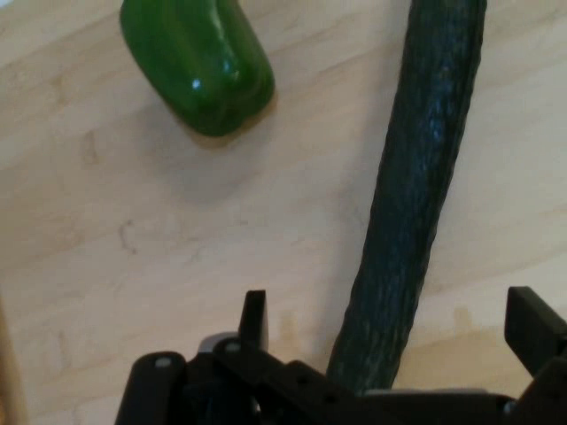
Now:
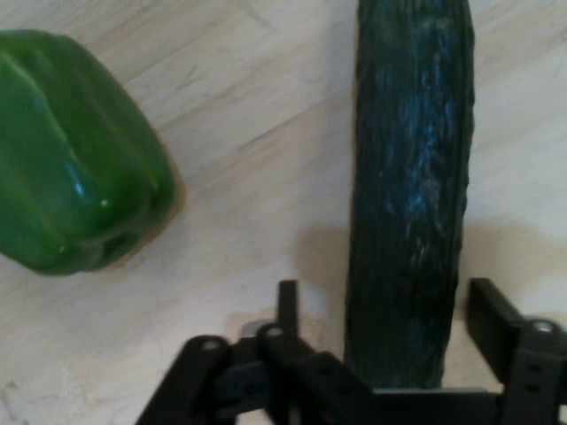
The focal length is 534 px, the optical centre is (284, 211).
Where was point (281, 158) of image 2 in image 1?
[348, 81]
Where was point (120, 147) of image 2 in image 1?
[249, 45]
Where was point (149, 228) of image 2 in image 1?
[252, 112]
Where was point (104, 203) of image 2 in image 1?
[237, 73]
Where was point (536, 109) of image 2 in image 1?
[527, 63]
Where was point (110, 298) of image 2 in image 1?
[212, 168]
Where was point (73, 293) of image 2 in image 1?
[186, 162]
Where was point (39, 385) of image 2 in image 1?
[150, 224]
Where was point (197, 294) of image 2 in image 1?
[273, 170]
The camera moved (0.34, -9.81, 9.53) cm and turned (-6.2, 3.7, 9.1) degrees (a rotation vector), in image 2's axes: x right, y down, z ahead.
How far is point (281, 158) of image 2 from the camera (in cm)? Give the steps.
Match in image 1: (348, 81)
Lens distortion: small
With the camera's turn undone = (348, 81) rotated by (6.2, -3.7, -9.1) degrees = (288, 13)
Shift in y = 13 − 158 = -145 px
Pixels from centre = 13 − 211 = -198 px
Depth = (focal length × move down − pixels from centre × move ahead) ÷ shift = (534 × (-9.81) − (-198) × 9.53) ÷ (-145) = (-5238.54 − (-1886.94)) ÷ (-145) = -3351.6 ÷ (-145) = 23.1 cm
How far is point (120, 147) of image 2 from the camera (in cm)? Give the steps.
Match in image 1: (249, 45)
Lens distortion: small
With the camera's turn undone = (249, 45) rotated by (6.2, -3.7, -9.1) degrees = (180, -11)
Shift in y = -11 − 147 = -158 px
Pixels from centre = -11 − 211 = -222 px
Depth = (focal length × move down − pixels from centre × move ahead) ÷ shift = (534 × (-9.81) − (-222) × 9.53) ÷ (-158) = (-5238.54 − (-2115.66)) ÷ (-158) = -3122.88 ÷ (-158) = 19.8 cm
